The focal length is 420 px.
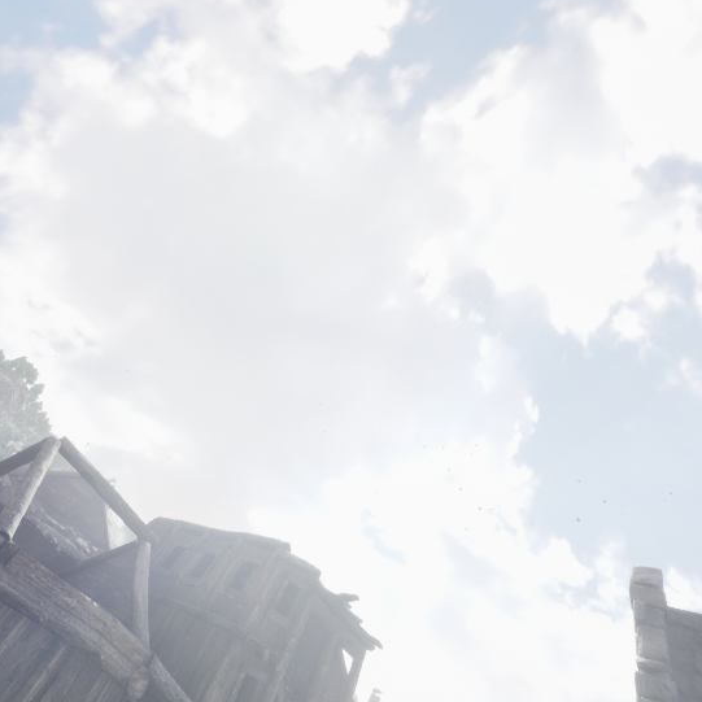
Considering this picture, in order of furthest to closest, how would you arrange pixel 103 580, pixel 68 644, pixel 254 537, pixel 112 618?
1. pixel 254 537
2. pixel 103 580
3. pixel 112 618
4. pixel 68 644

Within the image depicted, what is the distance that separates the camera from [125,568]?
1422 cm

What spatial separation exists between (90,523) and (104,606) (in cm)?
1650

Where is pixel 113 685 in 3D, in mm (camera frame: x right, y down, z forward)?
(-5540, 7806, 9901)

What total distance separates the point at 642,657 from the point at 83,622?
11.6 meters

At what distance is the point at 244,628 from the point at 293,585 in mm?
2551

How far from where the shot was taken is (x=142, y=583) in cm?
1303

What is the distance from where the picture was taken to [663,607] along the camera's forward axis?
26.8 feet

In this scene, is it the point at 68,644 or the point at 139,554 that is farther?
the point at 139,554

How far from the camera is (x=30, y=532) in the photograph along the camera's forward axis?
15.0 m

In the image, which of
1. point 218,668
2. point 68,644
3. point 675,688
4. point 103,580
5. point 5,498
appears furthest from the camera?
point 5,498

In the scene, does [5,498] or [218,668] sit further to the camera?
[5,498]

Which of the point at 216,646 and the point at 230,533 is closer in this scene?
the point at 216,646

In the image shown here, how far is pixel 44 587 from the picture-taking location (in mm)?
9188

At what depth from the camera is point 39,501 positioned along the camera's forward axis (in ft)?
79.6

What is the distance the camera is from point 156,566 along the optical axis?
17.6 meters

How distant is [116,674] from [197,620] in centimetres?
479

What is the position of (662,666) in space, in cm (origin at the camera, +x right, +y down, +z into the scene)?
(535, 542, 731)

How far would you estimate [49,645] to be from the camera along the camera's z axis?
9.11m

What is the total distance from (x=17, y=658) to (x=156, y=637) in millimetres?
6992

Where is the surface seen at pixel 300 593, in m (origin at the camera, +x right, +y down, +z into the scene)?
(-1.87, 8.93, 15.55)

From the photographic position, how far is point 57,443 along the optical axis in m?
13.6

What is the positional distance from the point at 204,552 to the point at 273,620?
4.34 meters
